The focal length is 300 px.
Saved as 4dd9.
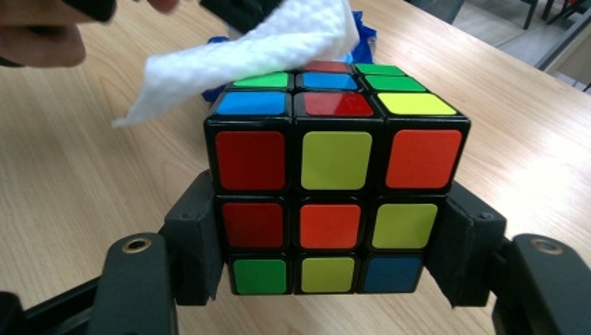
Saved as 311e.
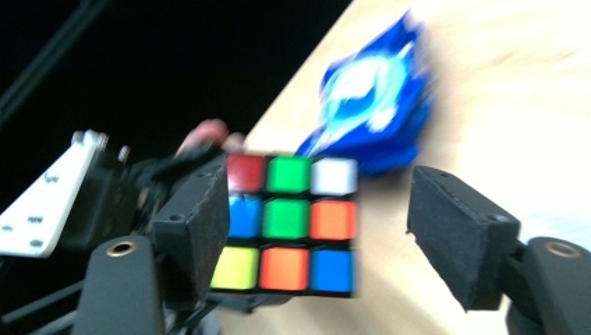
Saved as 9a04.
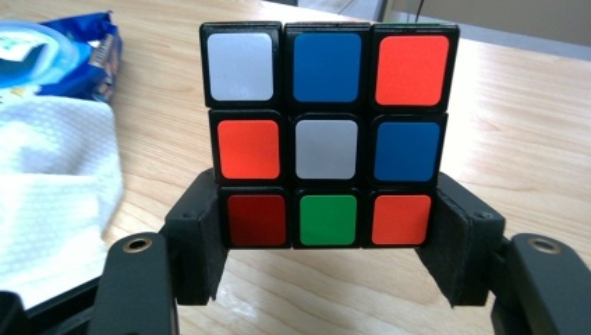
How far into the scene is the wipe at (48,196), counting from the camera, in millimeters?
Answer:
152
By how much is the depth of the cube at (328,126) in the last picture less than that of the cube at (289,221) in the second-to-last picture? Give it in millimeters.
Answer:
81
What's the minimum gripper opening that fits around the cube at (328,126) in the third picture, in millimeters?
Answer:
15
